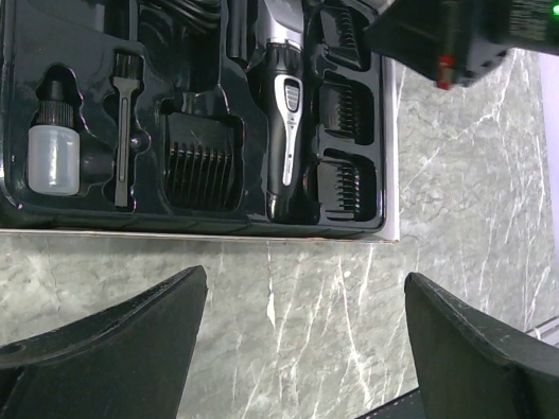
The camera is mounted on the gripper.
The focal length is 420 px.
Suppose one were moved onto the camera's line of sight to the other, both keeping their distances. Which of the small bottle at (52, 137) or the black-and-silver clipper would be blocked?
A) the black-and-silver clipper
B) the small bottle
A) the black-and-silver clipper
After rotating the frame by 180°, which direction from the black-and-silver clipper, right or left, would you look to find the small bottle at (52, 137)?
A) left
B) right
B) right
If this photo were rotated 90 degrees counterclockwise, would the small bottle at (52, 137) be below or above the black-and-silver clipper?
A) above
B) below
B) below
